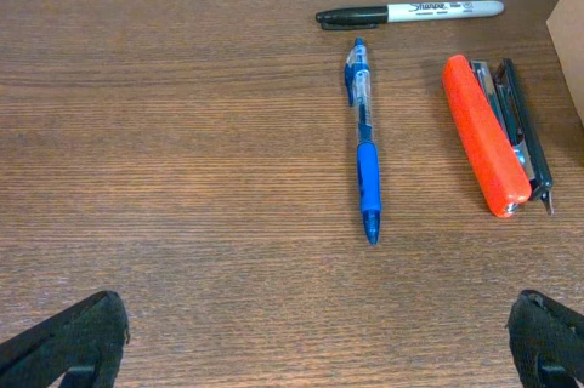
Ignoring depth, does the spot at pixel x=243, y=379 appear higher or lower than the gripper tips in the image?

lower

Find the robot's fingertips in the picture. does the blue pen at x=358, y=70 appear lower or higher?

higher

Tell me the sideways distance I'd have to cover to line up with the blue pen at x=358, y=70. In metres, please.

0.023 metres right

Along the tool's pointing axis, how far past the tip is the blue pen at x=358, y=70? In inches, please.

around 7.2 inches

